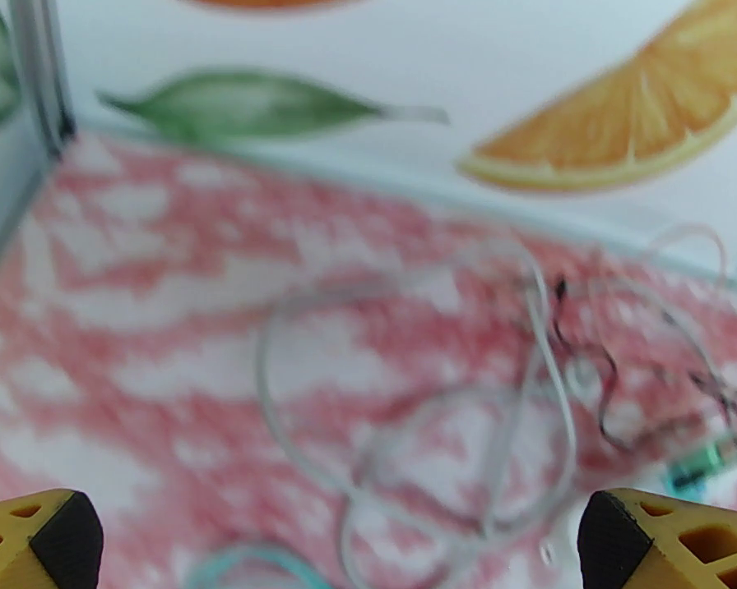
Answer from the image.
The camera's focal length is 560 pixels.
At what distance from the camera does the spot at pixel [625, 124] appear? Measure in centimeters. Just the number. 42
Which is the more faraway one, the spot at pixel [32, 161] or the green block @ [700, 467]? spot at pixel [32, 161]
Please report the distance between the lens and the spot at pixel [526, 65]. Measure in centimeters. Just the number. 39
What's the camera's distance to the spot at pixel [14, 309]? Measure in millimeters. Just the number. 342
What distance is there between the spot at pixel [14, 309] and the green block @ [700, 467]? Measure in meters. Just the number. 0.55
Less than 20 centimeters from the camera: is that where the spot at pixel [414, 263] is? No.
